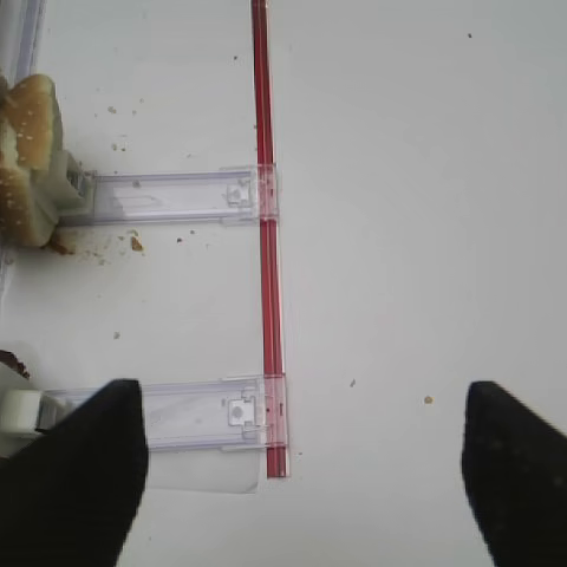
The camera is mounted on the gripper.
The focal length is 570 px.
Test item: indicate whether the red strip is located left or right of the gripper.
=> left
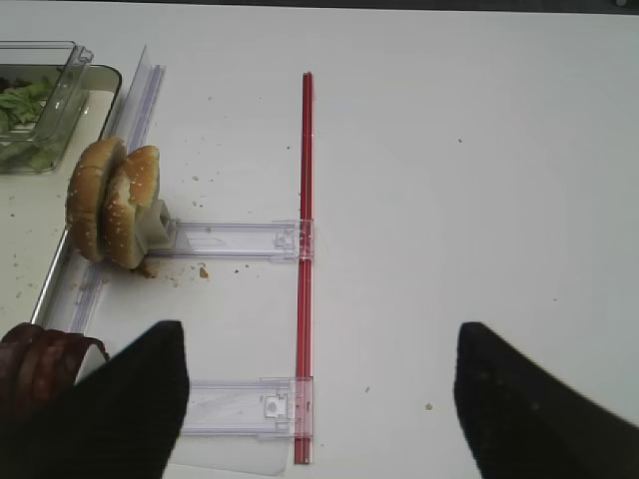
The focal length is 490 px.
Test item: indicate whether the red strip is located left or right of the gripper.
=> left
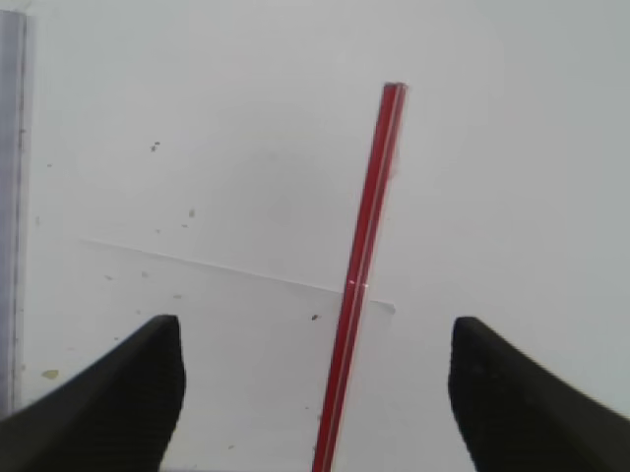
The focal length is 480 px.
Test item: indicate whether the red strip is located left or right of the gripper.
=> right
